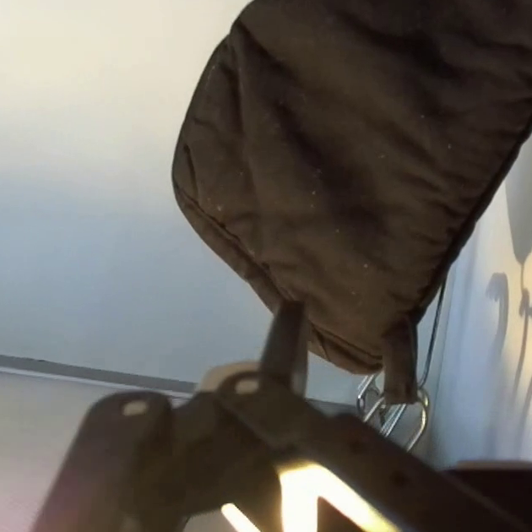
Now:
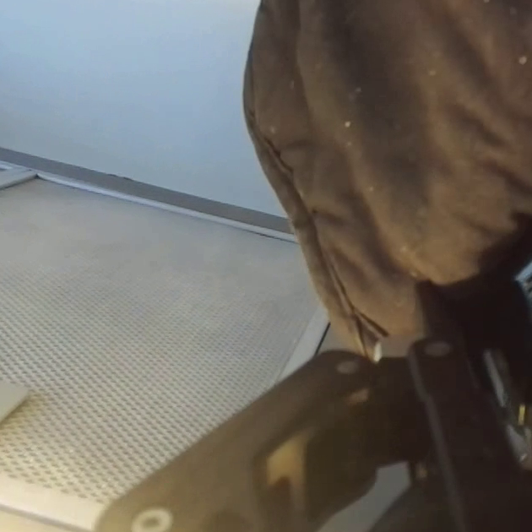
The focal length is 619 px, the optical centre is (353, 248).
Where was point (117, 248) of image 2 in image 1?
[36, 413]
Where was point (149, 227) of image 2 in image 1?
[64, 396]
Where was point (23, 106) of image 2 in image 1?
out of view
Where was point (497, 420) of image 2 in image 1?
on the gripper
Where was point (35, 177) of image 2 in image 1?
out of view
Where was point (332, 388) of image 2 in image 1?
on the gripper
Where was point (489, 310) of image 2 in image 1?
on the gripper
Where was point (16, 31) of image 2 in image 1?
out of view
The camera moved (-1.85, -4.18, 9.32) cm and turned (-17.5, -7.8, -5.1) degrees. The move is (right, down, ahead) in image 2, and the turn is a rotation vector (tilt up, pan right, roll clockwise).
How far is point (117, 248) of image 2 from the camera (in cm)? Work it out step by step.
Same point in image 1: (36, 413)
Lens distortion: small
Corrected for the turn = (36, 413) rotated by (17.5, 7.8, 5.1) degrees = (139, 194)
Shift in y = 194 − 248 = -54 px
Pixels from centre = 194 − 248 = -54 px
Depth = (focal length × move down − pixels from centre × move ahead) / shift = (619 × (-4.18) − (-54) × 9.32) / (-54) = (-2587.42 − (-503.28)) / (-54) = -2084.14 / (-54) = 38.6 cm
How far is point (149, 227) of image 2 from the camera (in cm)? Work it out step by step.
Same point in image 1: (64, 396)
Lens distortion: small
Corrected for the turn = (64, 396) rotated by (17.5, 7.8, 5.1) degrees = (163, 181)
Shift in y = 181 − 227 = -46 px
Pixels from centre = 181 − 248 = -67 px
Depth = (focal length × move down − pixels from centre × move ahead) / shift = (619 × (-4.18) − (-67) × 9.32) / (-46) = (-2587.42 − (-624.44)) / (-46) = -1962.98 / (-46) = 42.7 cm
